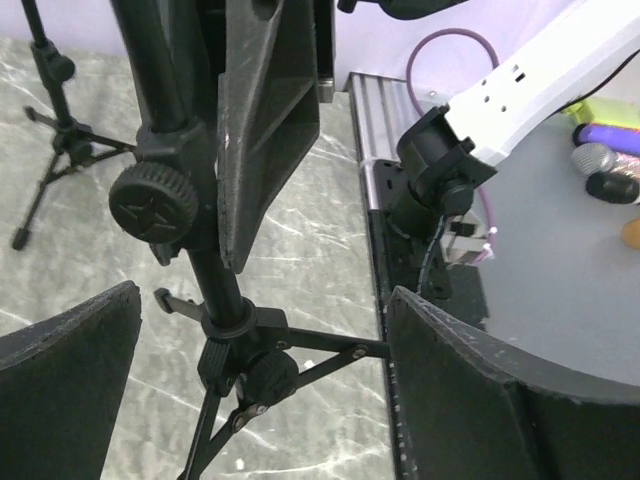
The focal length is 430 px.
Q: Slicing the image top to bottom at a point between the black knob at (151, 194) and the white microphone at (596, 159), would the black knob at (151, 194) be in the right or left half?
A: left
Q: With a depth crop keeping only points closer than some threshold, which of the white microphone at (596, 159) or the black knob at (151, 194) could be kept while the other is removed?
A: the black knob
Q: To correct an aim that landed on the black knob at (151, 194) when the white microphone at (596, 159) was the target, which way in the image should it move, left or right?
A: right
